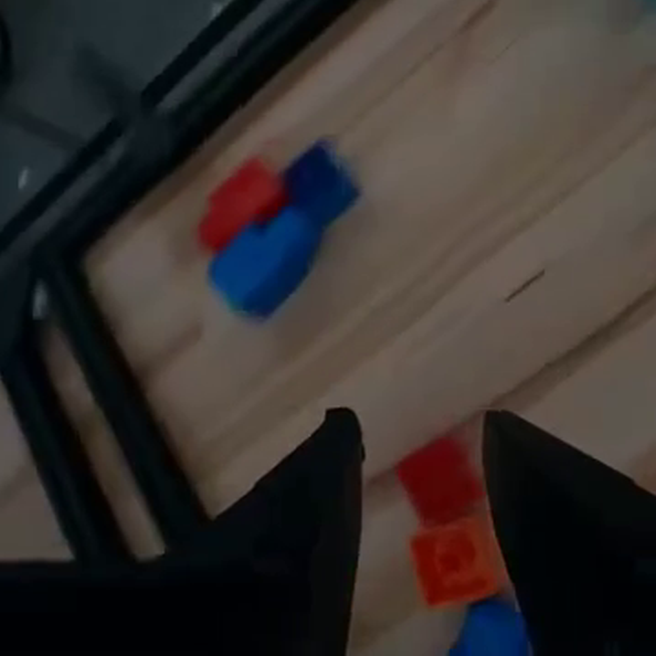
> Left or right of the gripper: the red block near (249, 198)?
left
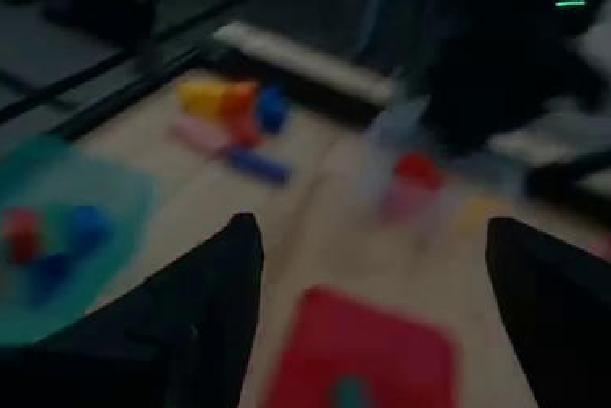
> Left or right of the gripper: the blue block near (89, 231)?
left
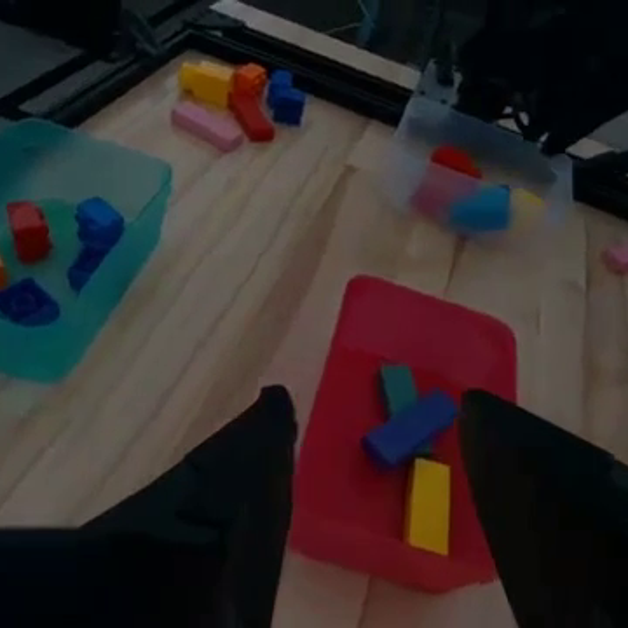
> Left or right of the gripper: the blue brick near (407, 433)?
right
